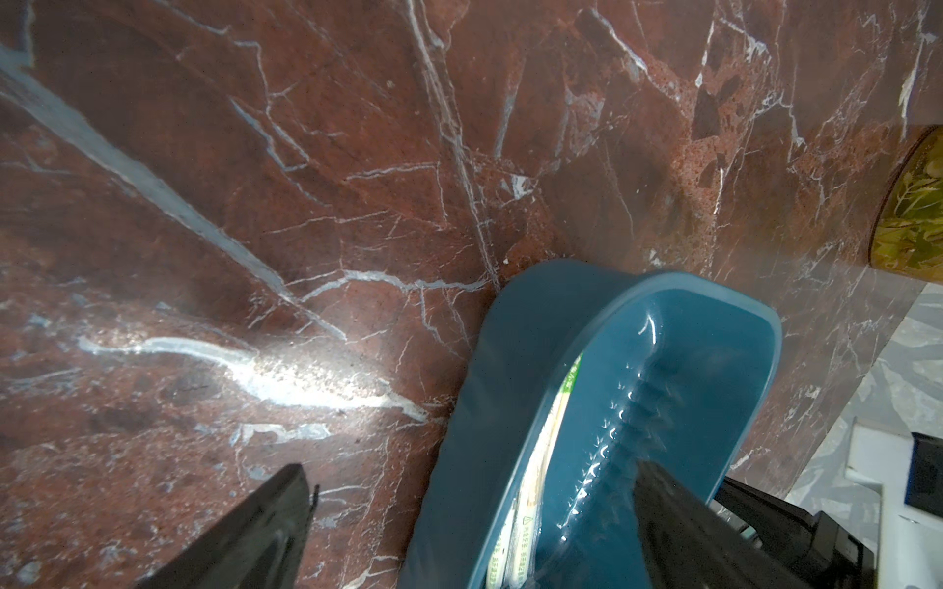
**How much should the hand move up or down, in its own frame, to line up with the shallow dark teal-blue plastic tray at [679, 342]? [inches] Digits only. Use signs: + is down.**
1.2

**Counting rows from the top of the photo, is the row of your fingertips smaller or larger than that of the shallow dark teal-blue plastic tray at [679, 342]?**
larger

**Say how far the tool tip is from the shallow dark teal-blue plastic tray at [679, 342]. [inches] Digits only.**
6.7

